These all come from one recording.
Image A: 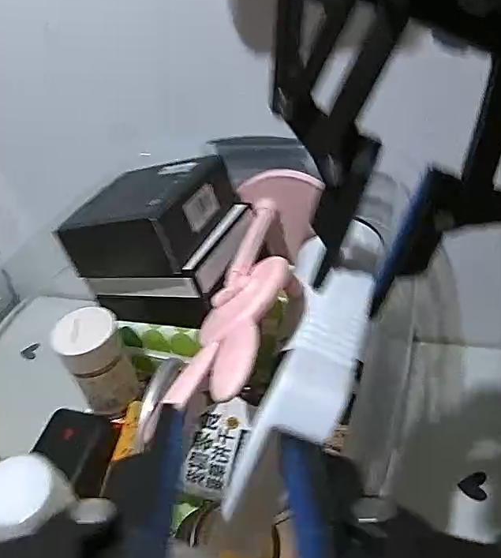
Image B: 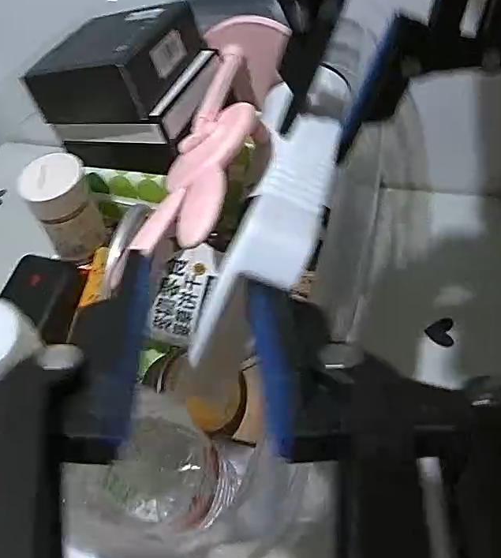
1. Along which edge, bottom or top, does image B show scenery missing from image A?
bottom
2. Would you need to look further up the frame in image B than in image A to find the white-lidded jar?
yes
